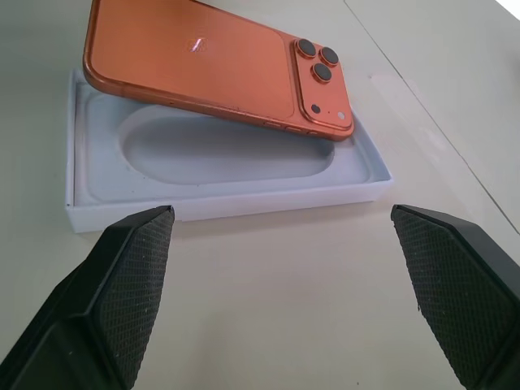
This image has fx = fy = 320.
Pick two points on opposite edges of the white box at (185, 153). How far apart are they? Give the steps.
Physical size ~ 19.4 cm
Edge pixels: (67, 151), (381, 158)
Size in pixels = sqrt((381 - 67)**2 + (158 - 151)**2) = 314 px
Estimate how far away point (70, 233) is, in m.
0.145
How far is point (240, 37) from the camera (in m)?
0.202
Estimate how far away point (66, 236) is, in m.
0.144
